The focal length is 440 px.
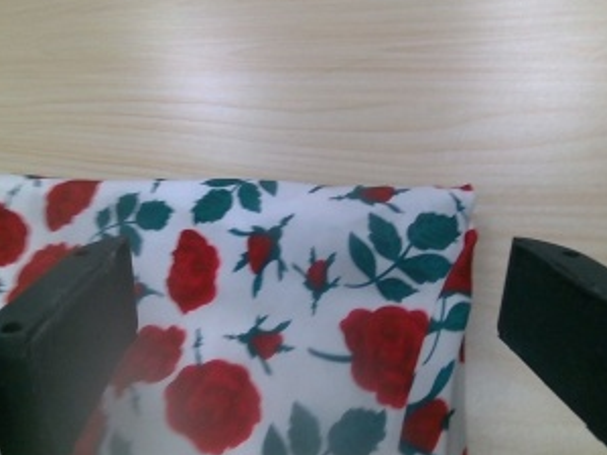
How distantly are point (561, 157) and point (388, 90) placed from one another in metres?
0.091

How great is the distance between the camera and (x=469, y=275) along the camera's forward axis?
0.501 feet

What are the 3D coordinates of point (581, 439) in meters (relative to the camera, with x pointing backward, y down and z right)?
(-0.137, 0.064, 0.083)

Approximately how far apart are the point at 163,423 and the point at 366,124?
0.545 ft

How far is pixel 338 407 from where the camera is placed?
142mm

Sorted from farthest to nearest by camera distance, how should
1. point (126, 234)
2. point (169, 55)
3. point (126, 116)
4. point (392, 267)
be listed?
point (169, 55) → point (126, 116) → point (126, 234) → point (392, 267)

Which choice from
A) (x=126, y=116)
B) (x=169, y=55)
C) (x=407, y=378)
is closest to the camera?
(x=407, y=378)

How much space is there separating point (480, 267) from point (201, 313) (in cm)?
11.0

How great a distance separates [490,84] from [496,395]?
0.159 m

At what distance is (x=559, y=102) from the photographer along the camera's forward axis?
218 mm

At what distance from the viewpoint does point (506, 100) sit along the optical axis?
0.224 m

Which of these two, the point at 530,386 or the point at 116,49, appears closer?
the point at 530,386

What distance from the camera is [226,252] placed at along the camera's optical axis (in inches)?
6.93

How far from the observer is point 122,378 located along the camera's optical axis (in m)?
0.161

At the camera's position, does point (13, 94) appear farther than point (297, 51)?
Yes

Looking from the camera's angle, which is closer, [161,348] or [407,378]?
[407,378]

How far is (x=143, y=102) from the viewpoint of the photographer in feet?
0.898

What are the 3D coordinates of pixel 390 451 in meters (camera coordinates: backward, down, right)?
(-0.126, 0.064, 0.025)

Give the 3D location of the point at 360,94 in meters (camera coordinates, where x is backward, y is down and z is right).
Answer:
(-0.245, -0.073, 0.031)

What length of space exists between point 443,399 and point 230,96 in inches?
8.00

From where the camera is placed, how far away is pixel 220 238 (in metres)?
0.178

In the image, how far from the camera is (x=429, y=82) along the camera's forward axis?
0.242 metres

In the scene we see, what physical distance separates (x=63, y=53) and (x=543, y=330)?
0.368 m
